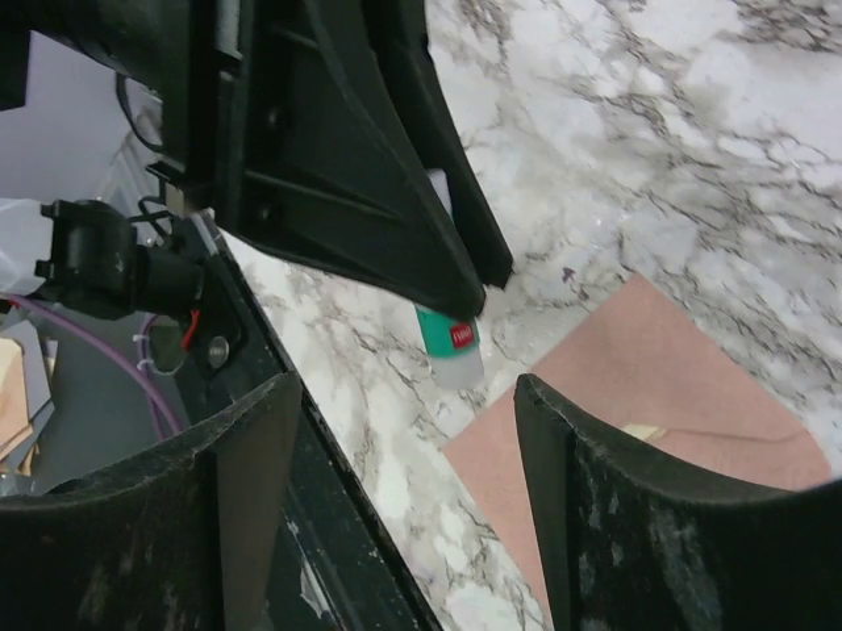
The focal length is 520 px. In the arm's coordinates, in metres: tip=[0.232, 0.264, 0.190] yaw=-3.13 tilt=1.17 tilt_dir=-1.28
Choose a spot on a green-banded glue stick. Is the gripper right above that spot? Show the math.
Green-banded glue stick: at (447, 345)
Going straight down, the gripper lands at: (465, 394)
Gap right in the picture: about 0.001 m
Gap up in the picture: about 0.016 m
Picture right, in the arm's axes = (cos(yaw), sin(yaw)) = (cos(-3.13), sin(-3.13)) = (-1.000, -0.012)
Picture up, in the arm's axes = (-sin(yaw), cos(yaw)) = (0.012, -1.000)
Move = gap right * picture right + gap up * picture up = 0.001 * (-1.000, -0.012) + 0.016 * (0.012, -1.000) = (-0.001, -0.016) m
New position = tip + move = (0.232, 0.264) + (-0.001, -0.016) = (0.231, 0.248) m
Length of the move = sqrt((-0.001)^2 + (-0.016)^2) = 0.016 m
Lined up (within 0.02 m)? 0.016 < 0.02, so yes
